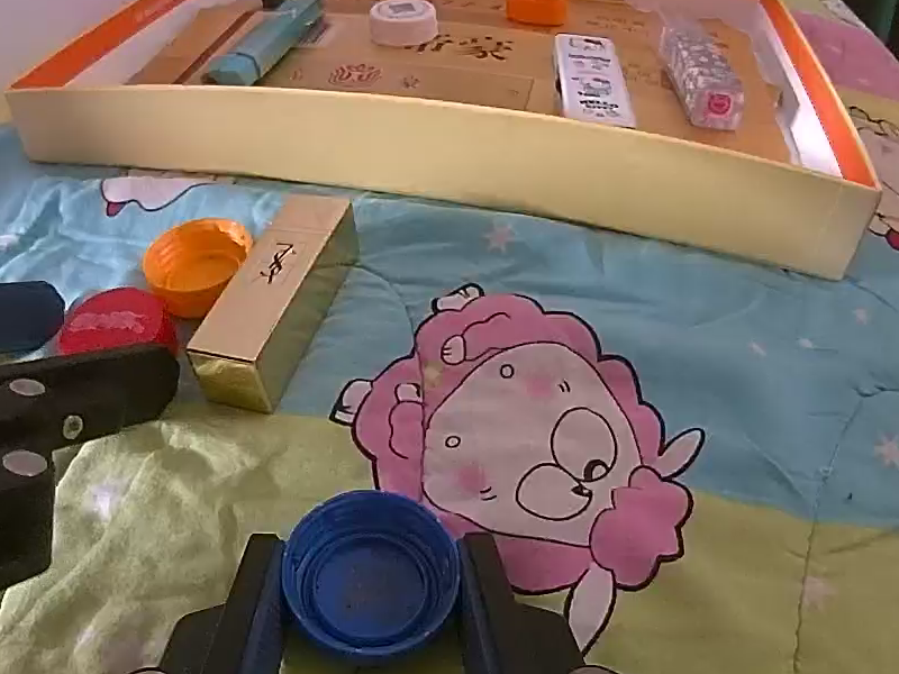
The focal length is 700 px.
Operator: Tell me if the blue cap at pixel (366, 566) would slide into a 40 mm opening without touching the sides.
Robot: Yes
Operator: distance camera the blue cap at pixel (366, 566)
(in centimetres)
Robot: 11.8 cm
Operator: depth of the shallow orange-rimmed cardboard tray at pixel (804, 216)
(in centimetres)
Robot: 16.3 cm
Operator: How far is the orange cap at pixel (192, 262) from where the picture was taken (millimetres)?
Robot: 182 mm
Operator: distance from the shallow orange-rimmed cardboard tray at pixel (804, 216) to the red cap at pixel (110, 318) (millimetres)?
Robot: 186 mm
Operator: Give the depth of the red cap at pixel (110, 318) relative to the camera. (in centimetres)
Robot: 16.0 cm
